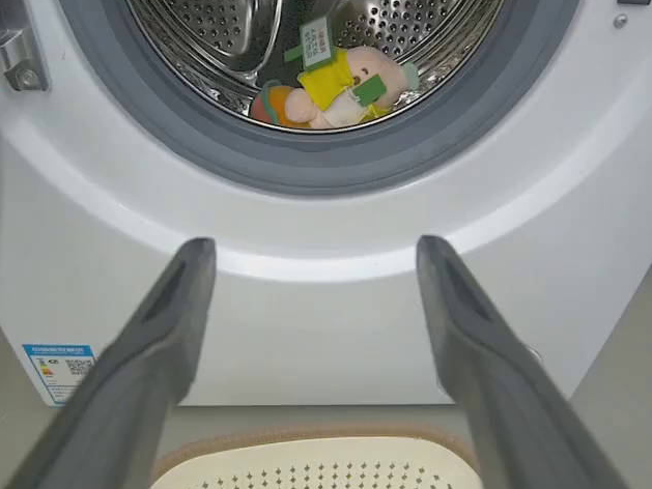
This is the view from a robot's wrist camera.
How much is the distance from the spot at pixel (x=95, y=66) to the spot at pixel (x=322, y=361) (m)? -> about 0.349 m
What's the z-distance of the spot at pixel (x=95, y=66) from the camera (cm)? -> about 34.6 cm
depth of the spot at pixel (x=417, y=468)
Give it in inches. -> about 17.9 in
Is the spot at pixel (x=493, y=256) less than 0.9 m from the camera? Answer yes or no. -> yes
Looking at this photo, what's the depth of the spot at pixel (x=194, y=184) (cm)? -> about 41.4 cm
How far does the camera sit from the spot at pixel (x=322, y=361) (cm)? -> about 53.7 cm
